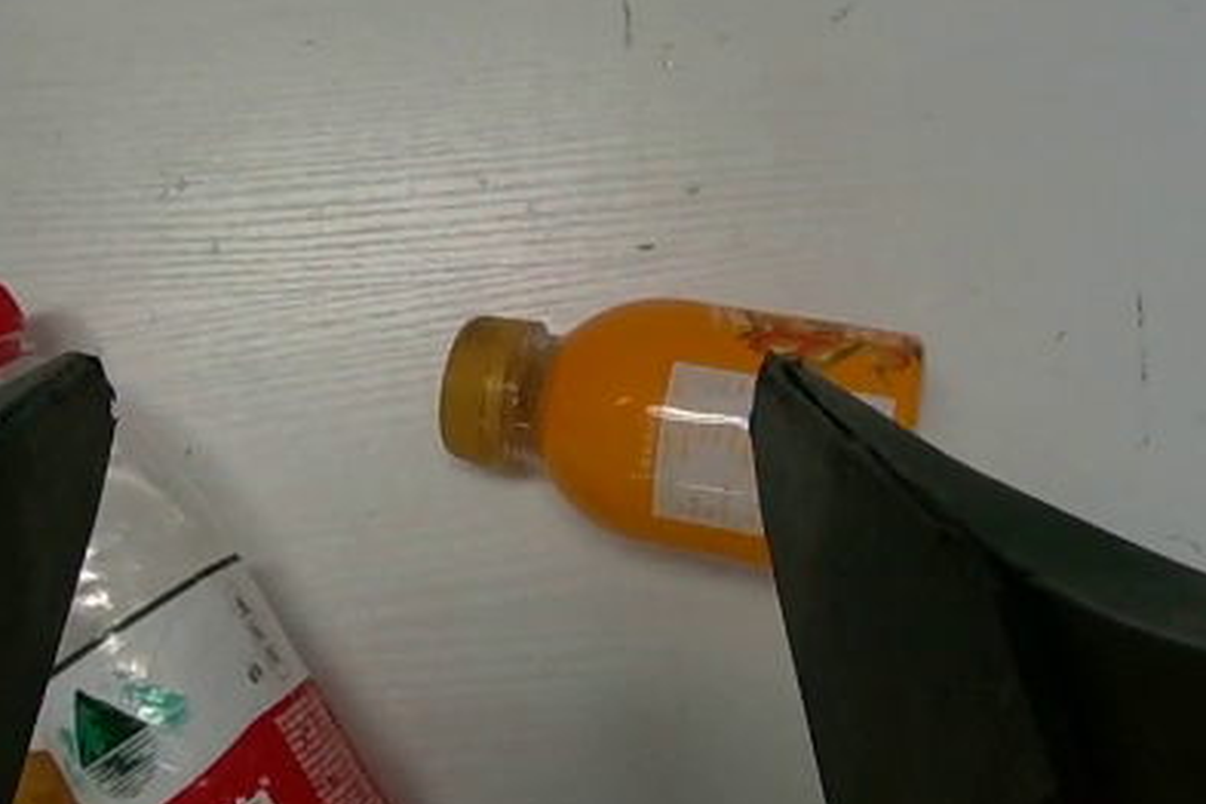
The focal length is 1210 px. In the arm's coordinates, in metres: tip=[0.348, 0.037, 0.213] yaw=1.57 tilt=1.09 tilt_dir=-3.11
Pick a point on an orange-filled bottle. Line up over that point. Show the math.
Orange-filled bottle: at (633, 403)
Spot straight below the gripper: (497, 441)
Offset right in the image ≈ 0.034 m
Offset up in the image ≈ 0.008 m
Image right, in the arm's axes = (cos(yaw), sin(yaw)) = (cos(1.57), sin(1.57)) = (0.001, 1.000)
Image up, in the arm's axes = (-sin(yaw), cos(yaw)) = (-1.000, 0.001)
Move = offset right × image right + offset up × image up = 0.034 × (0.001, 1.000) + 0.008 × (-1.000, 0.001) = (-0.008, 0.034) m
Goal = tip + move = (0.348, 0.037) + (-0.008, 0.034) = (0.340, 0.071) m
Distance to move = √((-0.008)² + 0.034²) = 0.035 m
Lined up before the move (within 0.02 m)? 0.035 ≥ 0.02, so no
